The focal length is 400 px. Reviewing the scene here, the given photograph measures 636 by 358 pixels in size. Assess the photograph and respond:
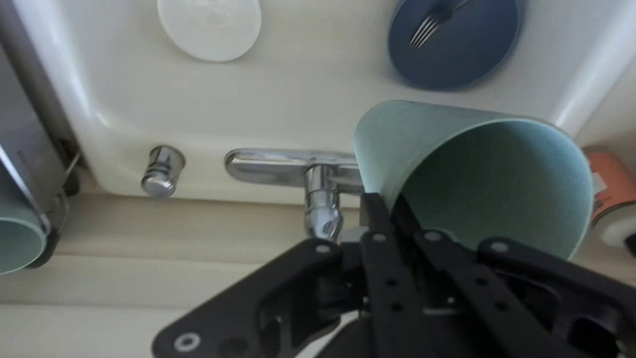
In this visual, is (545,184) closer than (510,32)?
Yes

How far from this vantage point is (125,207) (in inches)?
27.90

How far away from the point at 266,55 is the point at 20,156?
1.185ft

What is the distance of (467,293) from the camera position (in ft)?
0.31

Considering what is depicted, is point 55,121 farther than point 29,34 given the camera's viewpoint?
Yes

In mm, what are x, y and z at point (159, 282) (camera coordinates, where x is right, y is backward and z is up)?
(-260, -659, -170)

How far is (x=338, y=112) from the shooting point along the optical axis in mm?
701

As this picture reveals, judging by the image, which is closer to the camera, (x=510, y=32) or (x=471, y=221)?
(x=471, y=221)

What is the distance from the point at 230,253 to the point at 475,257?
1.989ft

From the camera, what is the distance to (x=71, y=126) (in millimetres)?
496

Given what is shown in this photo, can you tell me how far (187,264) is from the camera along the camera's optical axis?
0.69 m

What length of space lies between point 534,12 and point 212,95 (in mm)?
499

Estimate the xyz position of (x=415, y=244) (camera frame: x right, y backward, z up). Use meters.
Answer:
(0.030, -0.127, -0.020)

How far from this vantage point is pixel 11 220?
1.349 ft

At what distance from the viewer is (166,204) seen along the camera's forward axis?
0.72 meters

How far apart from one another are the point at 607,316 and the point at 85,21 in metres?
0.65

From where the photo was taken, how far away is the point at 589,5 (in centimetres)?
53.4
